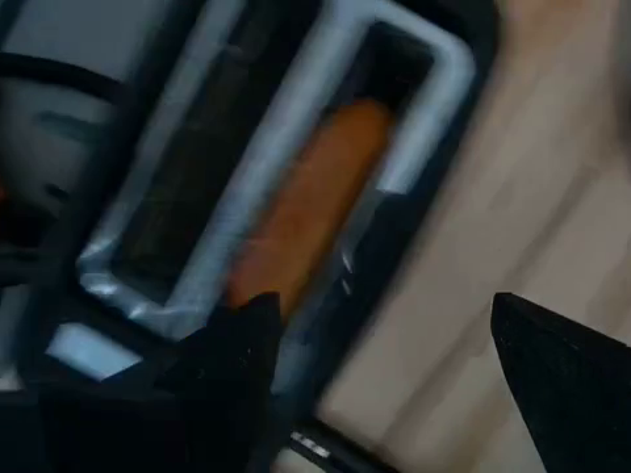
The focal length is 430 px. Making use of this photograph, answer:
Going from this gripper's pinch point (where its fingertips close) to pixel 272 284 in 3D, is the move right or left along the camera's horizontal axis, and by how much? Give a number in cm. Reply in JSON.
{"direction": "left", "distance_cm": 3.6}

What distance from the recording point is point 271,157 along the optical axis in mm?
152

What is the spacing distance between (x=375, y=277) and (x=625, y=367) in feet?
0.29

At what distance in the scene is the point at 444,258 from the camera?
0.960 feet

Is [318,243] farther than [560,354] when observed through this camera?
Yes

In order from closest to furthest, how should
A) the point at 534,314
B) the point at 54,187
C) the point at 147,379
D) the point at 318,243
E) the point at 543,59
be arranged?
the point at 147,379 → the point at 534,314 → the point at 318,243 → the point at 543,59 → the point at 54,187

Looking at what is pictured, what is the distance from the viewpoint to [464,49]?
0.455 feet

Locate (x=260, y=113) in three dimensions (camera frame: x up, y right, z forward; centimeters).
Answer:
(4.3, -1.9, 15.2)

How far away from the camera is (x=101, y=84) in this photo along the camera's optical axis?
44.94 inches

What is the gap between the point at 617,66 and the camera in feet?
0.89

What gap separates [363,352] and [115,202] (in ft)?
0.67

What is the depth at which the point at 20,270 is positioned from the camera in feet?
3.69

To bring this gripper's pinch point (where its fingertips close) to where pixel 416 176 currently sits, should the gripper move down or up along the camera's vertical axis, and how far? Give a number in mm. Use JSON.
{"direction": "up", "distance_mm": 40}

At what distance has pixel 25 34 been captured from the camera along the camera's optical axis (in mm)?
1182

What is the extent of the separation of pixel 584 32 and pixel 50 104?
4.118 feet

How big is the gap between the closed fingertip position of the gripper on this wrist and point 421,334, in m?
0.20

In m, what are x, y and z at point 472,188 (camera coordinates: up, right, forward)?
(0.034, 0.110, 0.288)

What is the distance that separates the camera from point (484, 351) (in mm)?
290

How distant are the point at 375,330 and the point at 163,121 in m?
0.20

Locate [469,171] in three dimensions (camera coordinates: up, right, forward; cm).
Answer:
(4.5, 10.8, 28.8)

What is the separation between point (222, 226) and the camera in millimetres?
156

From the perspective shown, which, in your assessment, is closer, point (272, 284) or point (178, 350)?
point (178, 350)

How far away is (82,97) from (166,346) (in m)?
1.20

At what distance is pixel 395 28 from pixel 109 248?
12.8cm

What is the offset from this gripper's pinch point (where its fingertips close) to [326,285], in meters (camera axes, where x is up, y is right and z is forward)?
(0.003, -0.017, 0.042)

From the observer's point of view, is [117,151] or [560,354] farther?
[117,151]

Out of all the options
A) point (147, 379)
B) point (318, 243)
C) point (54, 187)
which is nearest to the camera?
point (147, 379)
